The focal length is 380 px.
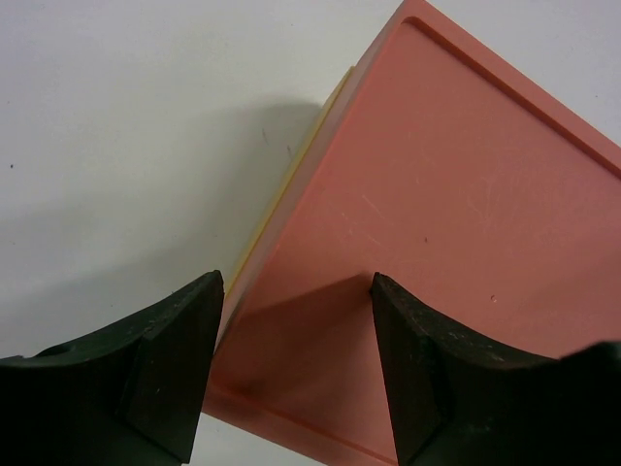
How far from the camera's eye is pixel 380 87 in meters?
0.144

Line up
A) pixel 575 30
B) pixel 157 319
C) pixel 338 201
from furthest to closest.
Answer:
pixel 575 30
pixel 338 201
pixel 157 319

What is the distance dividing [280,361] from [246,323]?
0.066ft

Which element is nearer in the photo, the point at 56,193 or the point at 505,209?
the point at 505,209

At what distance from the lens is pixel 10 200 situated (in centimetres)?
24.6

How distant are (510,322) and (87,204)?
0.864 ft

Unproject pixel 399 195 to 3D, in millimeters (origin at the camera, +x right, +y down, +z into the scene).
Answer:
(33, -15, 149)

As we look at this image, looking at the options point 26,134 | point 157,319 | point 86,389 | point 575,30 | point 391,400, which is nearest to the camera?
point 86,389

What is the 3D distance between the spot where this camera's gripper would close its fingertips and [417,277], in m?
0.049

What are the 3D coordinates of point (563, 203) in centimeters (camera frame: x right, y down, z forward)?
(10.9, -1.3, 16.5)

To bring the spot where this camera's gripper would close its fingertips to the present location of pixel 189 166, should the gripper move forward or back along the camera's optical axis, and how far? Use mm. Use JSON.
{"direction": "forward", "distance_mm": 121}

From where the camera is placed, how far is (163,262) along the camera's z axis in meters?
0.268

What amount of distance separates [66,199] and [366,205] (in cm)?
21.6

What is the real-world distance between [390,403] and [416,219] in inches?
2.72

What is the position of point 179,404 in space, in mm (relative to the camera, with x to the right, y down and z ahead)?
(-37, 48, 105)

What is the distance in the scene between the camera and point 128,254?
0.863ft

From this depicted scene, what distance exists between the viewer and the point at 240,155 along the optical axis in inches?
10.92

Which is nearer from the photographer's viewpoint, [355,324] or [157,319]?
[157,319]

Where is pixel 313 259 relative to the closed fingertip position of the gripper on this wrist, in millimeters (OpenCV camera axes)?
(7, -9, -5)

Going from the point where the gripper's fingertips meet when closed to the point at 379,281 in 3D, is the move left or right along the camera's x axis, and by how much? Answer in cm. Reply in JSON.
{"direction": "right", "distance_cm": 3.0}

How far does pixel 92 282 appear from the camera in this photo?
258 mm

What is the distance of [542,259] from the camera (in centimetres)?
16.5

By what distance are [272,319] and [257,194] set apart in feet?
0.503

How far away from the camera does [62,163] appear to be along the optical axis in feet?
0.828

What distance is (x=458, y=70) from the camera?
0.490ft
